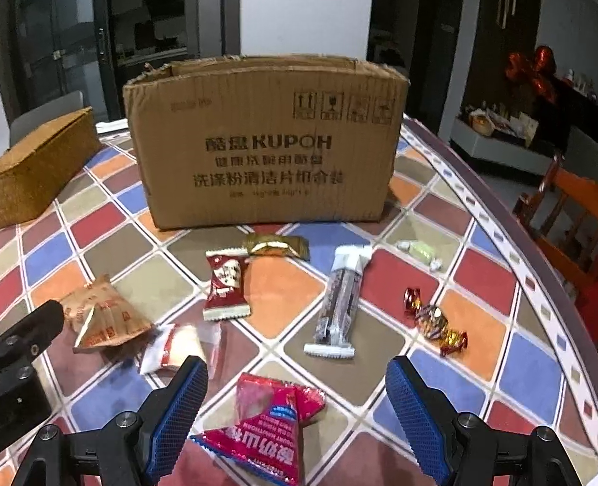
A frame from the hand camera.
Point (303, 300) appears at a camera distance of 8.9 in.
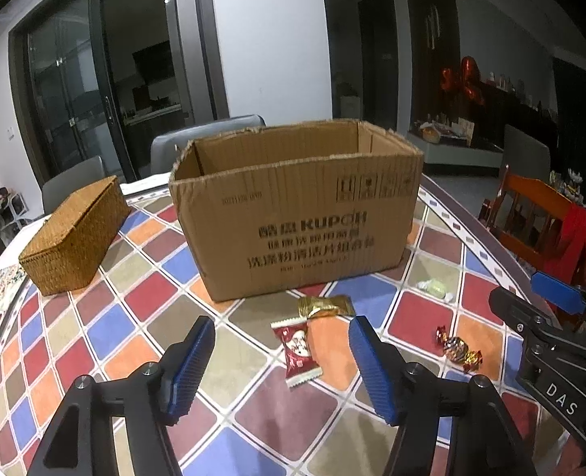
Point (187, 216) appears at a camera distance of 7.5 in.
